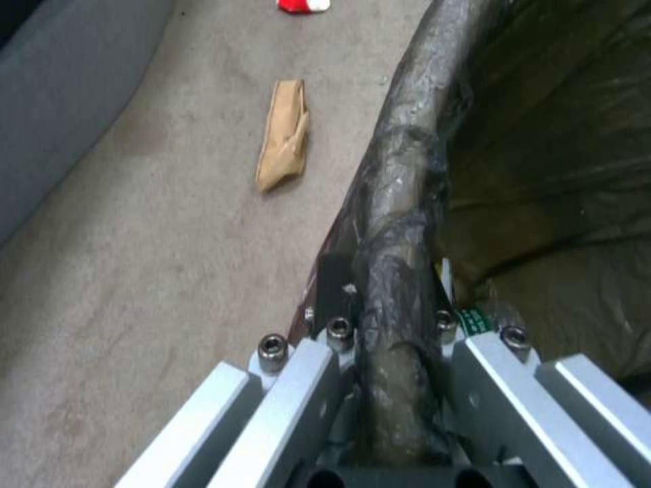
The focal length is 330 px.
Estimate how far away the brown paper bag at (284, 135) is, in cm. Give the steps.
Real span ≈ 7.6 cm
Opposite edges: (265, 132), (305, 140)
Span in the image = √((305 - 265)² + (140 - 132)²) = 41 px
Distance from the camera = focal length · real span / span in the image = 330 · 7.6 / 41 = 61.2 cm
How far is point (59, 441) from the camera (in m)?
0.42
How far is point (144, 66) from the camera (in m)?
0.70
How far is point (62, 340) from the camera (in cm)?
47.0
